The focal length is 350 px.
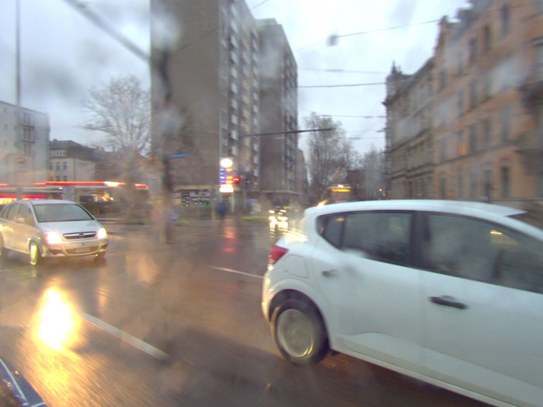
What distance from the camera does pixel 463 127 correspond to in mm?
28245

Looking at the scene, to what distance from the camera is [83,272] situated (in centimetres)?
944

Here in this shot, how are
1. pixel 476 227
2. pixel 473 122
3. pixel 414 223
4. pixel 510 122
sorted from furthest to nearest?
1. pixel 473 122
2. pixel 510 122
3. pixel 414 223
4. pixel 476 227

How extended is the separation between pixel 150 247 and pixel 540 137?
21.5m

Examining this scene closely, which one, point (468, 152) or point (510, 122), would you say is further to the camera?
point (468, 152)

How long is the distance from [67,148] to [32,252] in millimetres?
12388

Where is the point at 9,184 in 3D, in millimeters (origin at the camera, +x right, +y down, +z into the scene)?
(-13108, -908, 18105)

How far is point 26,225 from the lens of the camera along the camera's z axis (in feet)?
30.6

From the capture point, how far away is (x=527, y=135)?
1982cm

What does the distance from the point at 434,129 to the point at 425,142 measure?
278cm

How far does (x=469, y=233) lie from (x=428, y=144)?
38.9m

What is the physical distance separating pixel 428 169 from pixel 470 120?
10.9 meters

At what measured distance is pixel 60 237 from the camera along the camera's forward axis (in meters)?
9.56

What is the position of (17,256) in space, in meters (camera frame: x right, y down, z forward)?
(-6.44, 1.32, 9.17)

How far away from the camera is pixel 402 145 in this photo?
48.7m

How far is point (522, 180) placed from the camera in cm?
2007

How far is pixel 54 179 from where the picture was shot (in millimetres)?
19338

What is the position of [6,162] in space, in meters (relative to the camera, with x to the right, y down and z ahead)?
(-13.12, -1.96, 17.90)

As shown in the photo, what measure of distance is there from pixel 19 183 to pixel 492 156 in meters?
28.7

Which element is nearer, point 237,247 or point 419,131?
point 237,247

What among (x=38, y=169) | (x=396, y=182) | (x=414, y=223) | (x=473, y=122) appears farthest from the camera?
(x=396, y=182)

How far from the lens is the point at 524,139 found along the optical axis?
19.9 meters

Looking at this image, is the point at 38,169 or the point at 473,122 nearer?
the point at 38,169
